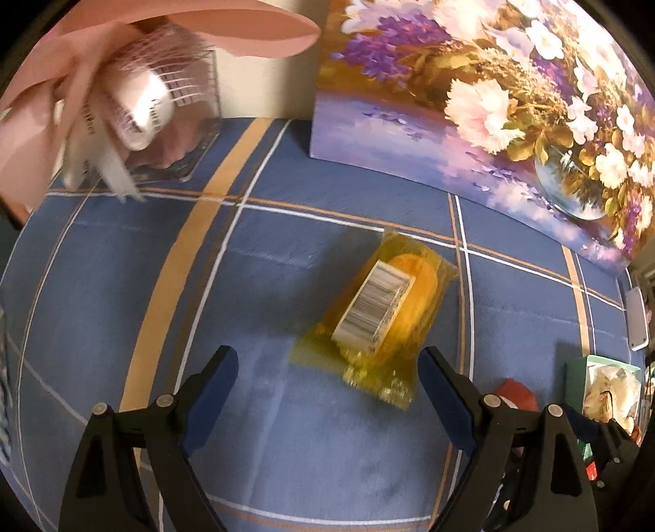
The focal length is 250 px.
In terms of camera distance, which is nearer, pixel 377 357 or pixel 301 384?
pixel 377 357

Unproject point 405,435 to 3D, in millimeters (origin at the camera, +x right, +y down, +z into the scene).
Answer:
(51, 100, 135)

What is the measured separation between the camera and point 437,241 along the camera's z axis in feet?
0.67

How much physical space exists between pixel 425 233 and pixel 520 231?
143 millimetres

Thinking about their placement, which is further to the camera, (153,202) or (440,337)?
(153,202)

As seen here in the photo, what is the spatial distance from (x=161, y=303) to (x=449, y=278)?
0.21 meters

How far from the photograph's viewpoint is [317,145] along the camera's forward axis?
221 millimetres

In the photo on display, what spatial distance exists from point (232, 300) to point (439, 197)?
0.21 m

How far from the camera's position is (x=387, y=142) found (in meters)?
0.20

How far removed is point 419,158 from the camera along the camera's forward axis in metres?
0.21

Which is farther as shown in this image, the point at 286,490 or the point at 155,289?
the point at 155,289

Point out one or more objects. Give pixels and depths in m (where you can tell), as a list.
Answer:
- clear box [136, 107]
- white adapter [636, 320]
- yellow wrapped snack [381, 313]: 0.126 m
- tray [581, 368]

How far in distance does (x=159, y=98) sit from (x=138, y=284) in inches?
5.48

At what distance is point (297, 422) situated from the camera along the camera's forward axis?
0.443ft

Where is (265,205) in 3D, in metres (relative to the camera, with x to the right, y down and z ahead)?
(-0.051, -0.064, 0.203)

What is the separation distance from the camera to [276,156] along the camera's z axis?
0.760ft

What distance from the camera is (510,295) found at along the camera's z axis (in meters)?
0.19

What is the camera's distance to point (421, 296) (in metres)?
0.14
